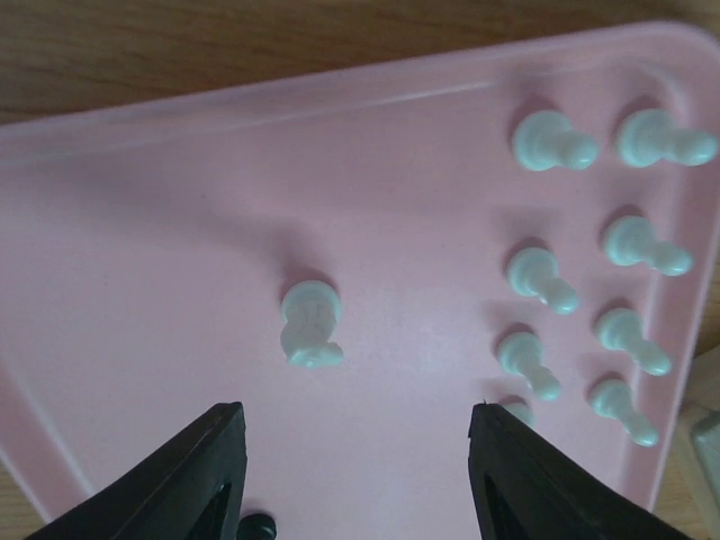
<question>Tell me if the spot at pixel 261,160 is beyond 6 inches from the camera. Answer yes or no.</question>
<answer>no</answer>
<question>Estimate how far from the lens the spot at pixel 84,125 is. I need it in inches. Just the number.</question>
<answer>3.9</answer>
<question>I'd like to know the distance between the spot at pixel 142,119 and the spot at pixel 311,486. I need it in inches. Just the number.</question>
<answer>5.5</answer>
<question>Which is nearer in depth, the spot at pixel 142,119 or the spot at pixel 609,143?</question>
<answer>spot at pixel 142,119</answer>
